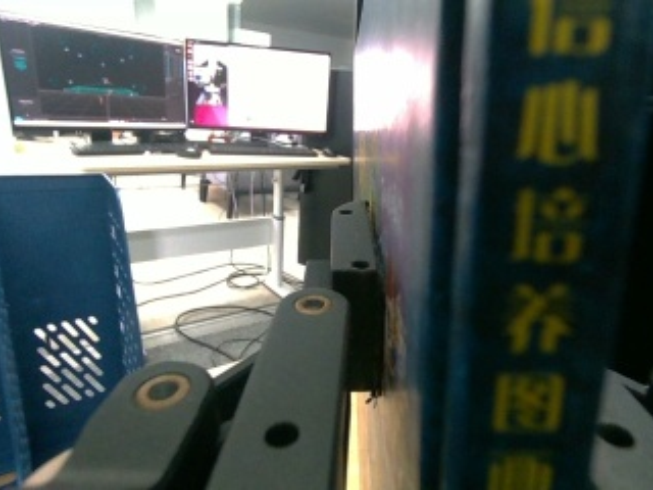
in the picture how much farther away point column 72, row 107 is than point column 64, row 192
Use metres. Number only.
1.213
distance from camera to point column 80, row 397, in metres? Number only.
0.451
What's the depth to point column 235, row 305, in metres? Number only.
2.154
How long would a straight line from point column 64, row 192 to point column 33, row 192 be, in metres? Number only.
0.021
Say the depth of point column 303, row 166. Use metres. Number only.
1.757
